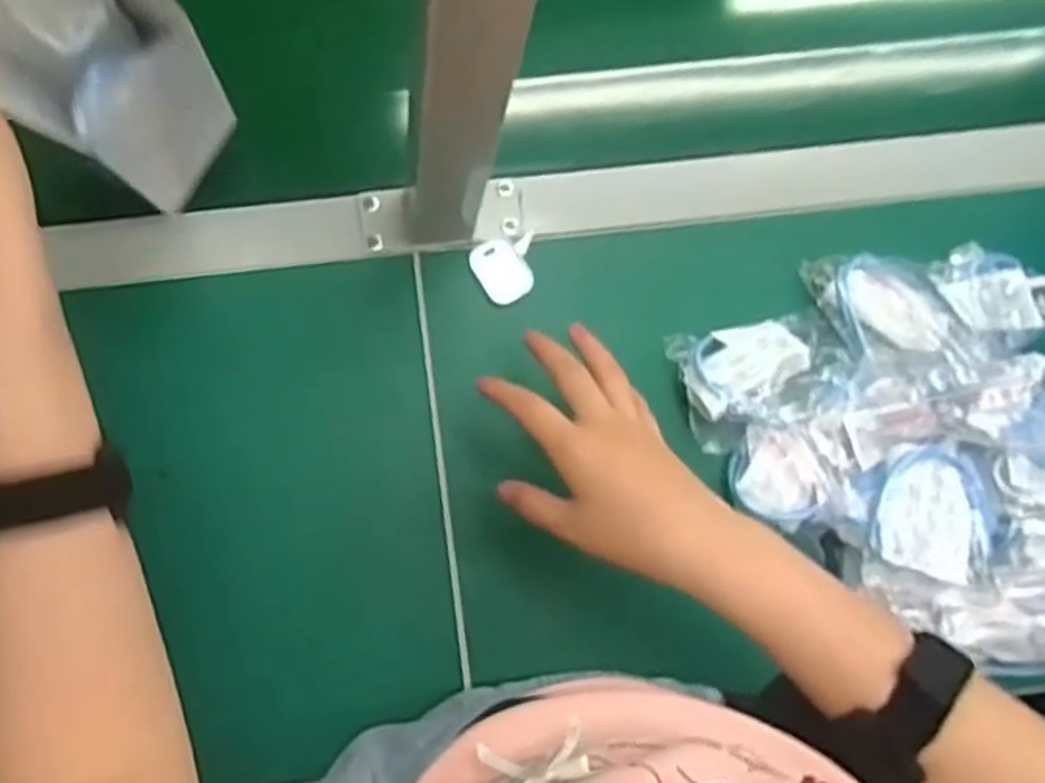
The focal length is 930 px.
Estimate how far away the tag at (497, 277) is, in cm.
57.0
